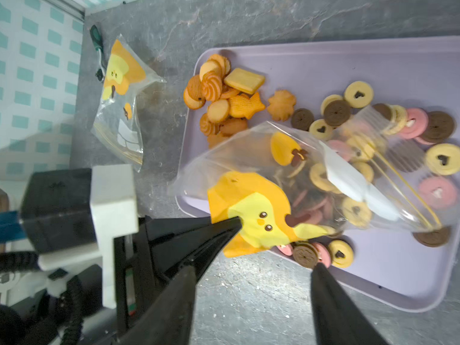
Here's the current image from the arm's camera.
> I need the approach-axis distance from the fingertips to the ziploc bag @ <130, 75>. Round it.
About 0.34 m along the axis.
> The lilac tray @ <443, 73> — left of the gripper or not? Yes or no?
no
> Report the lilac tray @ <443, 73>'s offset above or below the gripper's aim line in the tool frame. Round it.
Move the gripper 0.08 m up.
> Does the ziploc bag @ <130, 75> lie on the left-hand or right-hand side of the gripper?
Left, as far as I can tell.
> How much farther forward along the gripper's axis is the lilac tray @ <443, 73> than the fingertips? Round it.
0.17 m more.
